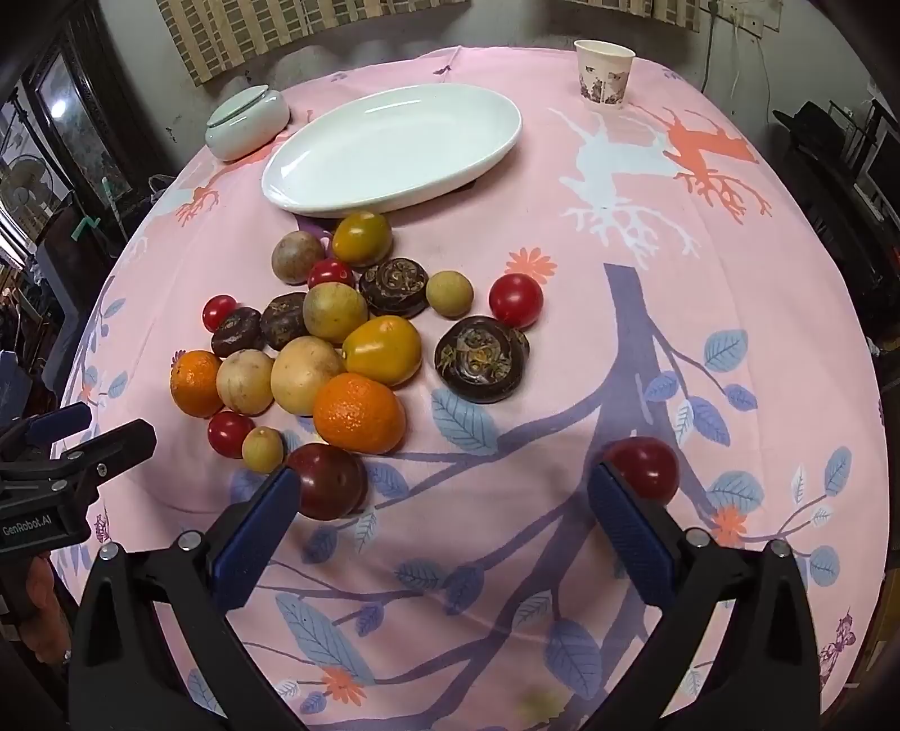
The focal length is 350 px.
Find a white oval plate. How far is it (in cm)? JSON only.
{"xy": [398, 148], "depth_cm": 29.2}
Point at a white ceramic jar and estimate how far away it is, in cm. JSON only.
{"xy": [254, 115], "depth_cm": 33.2}
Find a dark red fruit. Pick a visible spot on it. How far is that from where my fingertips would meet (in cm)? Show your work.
Where the fingertips would meet: pixel (448, 463), depth ≈ 12.9 cm
Dark red fruit: pixel (517, 298), depth ≈ 17.9 cm
Forward = object depth - fingertip depth = 17.9 - 12.9 = 5.0 cm
Right of the fingertips ≈ 3.7 cm
Down from the fingertips ≈ -7.4 cm
Distance = √(forward² + right² + down²) = √(5.0² + 3.7² + (-7.4)²) = 9.7 cm
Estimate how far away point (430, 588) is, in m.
0.144
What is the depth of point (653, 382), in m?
0.170
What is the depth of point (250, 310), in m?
0.215
